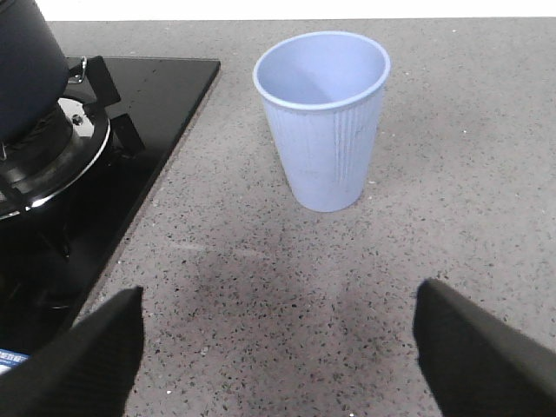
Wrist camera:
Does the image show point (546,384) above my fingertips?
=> no
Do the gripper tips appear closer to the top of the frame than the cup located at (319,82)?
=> no
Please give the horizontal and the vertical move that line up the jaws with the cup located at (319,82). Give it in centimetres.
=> right by 2.9; up by 4.3
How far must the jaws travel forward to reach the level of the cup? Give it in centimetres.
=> 21.4
